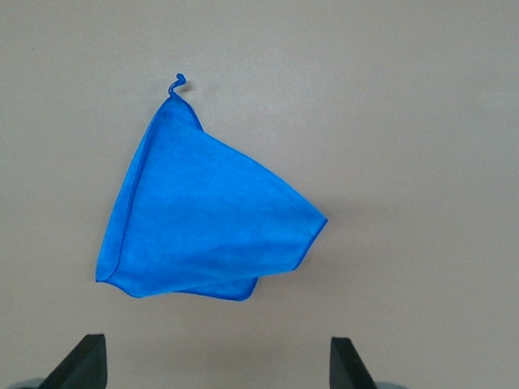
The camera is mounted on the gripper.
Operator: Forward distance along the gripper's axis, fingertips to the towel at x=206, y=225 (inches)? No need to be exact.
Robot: 15
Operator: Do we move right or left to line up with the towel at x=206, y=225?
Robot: left
